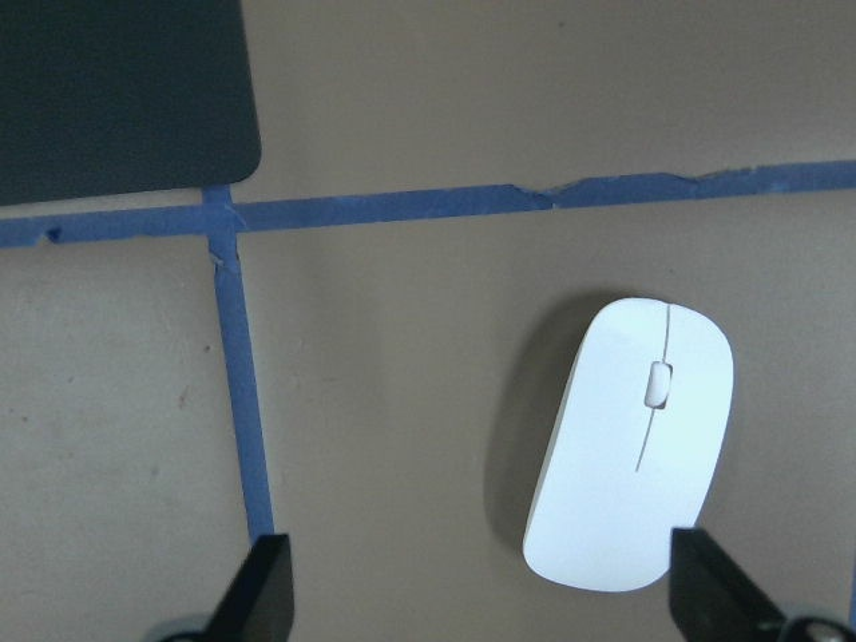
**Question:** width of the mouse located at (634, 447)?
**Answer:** 5.8 centimeters

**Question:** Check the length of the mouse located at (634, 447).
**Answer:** 11.2 centimeters

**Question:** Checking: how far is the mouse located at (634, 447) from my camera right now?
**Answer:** 21.0 centimeters

